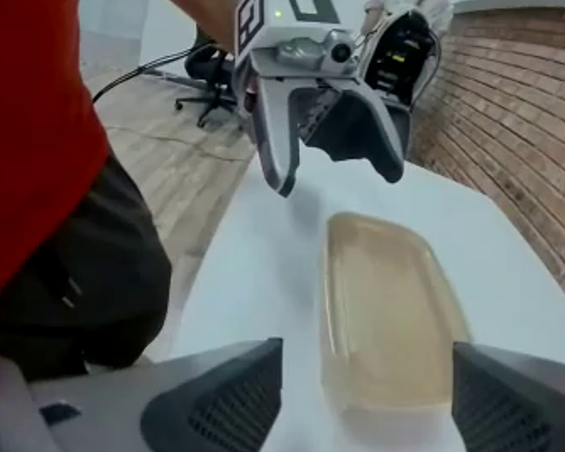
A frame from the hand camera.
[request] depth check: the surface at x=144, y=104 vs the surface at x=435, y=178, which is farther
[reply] The surface at x=144, y=104.
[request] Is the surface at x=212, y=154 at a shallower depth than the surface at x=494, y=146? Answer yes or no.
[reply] No.
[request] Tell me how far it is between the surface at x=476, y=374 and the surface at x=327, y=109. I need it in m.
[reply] 0.245 m.
